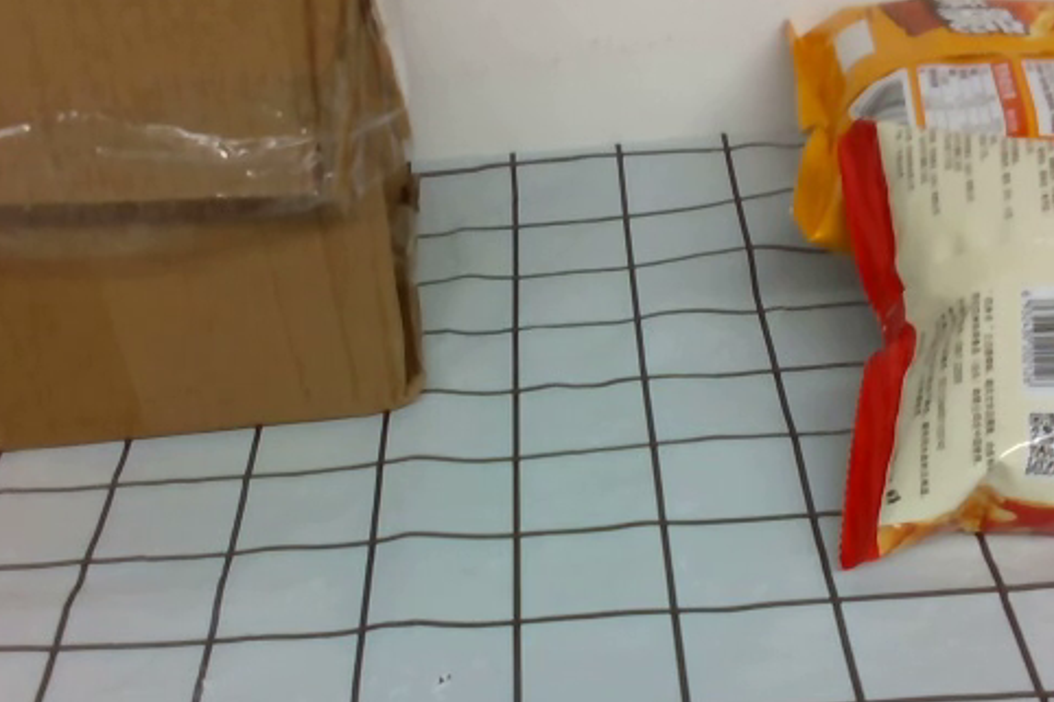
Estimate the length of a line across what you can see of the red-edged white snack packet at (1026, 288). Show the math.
True size ≈ 12.4 cm
Opposite edges: (1026, 140), (1028, 529)
Apparent size = √((1028 - 1026)² + (529 - 140)²) = 389 px
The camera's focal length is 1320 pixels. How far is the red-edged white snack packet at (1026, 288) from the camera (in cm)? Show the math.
Depth = focal length · true size / apparent size = 1320 · 12.4 / 389 = 42.1 cm
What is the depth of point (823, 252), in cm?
54.8
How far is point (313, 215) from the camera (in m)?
0.425
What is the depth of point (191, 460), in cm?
48.3
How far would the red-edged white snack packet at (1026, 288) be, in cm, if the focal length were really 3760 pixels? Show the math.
Depth = focal length · true size / apparent size = 3760 · 12.4 / 389 = 119.9 cm
